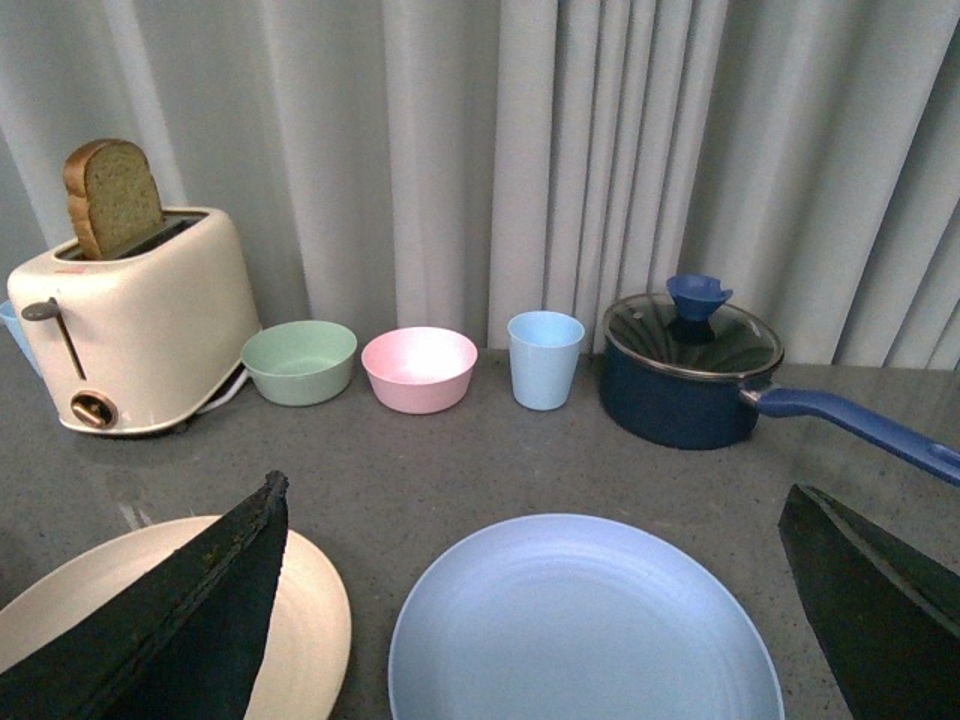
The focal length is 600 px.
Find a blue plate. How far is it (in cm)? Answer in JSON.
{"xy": [585, 627], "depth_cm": 38.6}
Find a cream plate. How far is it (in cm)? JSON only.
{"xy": [308, 618], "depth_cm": 37.3}
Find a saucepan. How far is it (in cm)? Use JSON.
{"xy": [683, 407], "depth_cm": 52.9}
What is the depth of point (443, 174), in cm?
60.5
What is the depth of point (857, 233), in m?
0.61
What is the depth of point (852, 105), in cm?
57.7
